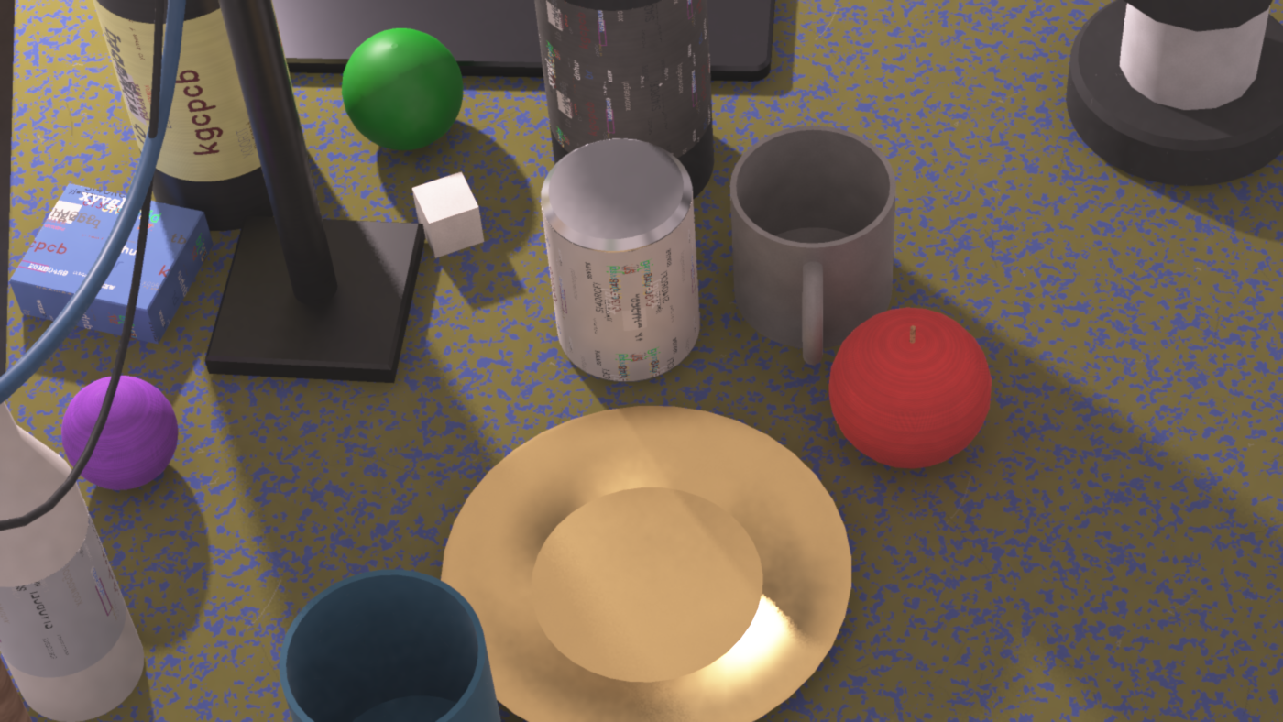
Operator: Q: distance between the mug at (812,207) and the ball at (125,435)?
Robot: approx. 0.38 meters
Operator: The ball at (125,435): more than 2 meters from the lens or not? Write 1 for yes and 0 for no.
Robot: 0
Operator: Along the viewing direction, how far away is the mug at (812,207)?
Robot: approx. 1.30 meters
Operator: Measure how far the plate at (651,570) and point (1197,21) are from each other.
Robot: approx. 0.39 meters
